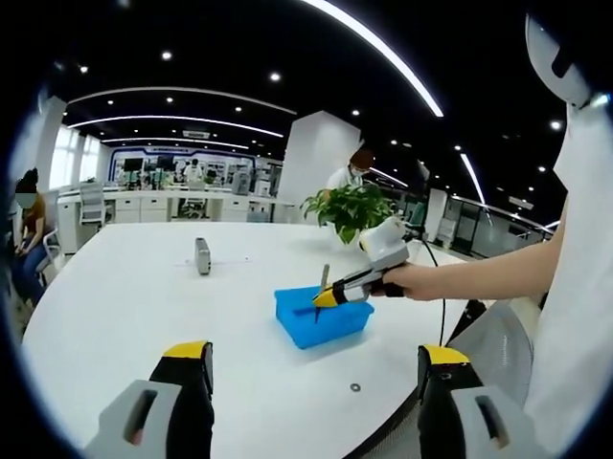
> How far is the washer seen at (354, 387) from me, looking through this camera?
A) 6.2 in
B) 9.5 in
B
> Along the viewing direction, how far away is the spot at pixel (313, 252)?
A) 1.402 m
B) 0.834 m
B
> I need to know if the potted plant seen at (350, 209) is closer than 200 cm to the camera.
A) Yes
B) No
A
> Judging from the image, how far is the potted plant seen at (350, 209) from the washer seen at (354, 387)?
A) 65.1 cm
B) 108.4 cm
A
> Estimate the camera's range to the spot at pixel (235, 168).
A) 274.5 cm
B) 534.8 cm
B
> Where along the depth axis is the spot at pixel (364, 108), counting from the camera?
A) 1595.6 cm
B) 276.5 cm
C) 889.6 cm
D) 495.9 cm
B
